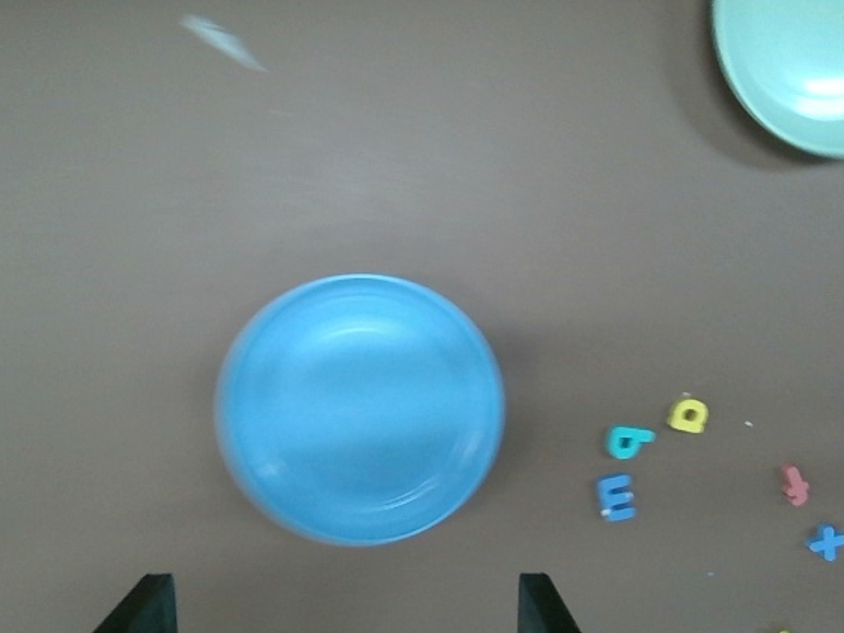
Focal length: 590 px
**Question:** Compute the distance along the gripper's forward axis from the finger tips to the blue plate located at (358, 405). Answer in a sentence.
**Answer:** Only counting the approach direction, the blue plate located at (358, 405) is forward of the fingertip plane by 26 cm.

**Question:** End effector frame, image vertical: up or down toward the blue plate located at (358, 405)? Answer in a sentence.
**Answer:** The gripper, to aim squarely at the blue plate located at (358, 405), must move in the image up.

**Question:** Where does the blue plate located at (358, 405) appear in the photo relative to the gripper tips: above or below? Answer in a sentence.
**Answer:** In the photo, the blue plate located at (358, 405) is above the gripper tips.

